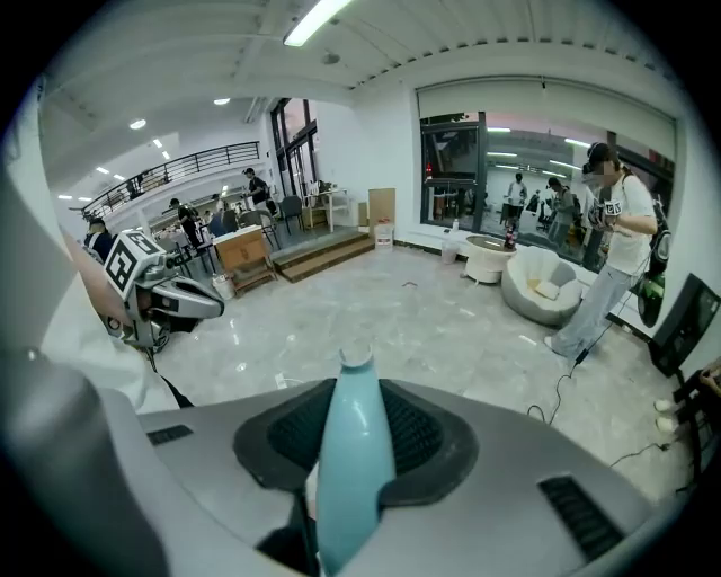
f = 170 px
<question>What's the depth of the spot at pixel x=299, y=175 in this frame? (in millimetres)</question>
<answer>Looks like 4470 mm.</answer>
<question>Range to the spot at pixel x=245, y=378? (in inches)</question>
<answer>40 in or so.</answer>
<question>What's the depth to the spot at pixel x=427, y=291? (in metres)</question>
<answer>It's about 1.69 m away.</answer>
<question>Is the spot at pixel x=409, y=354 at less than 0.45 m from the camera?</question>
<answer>nope</answer>
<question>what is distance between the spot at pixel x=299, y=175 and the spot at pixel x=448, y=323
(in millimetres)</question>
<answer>It's about 5704 mm.</answer>
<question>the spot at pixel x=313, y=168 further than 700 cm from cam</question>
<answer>nope</answer>
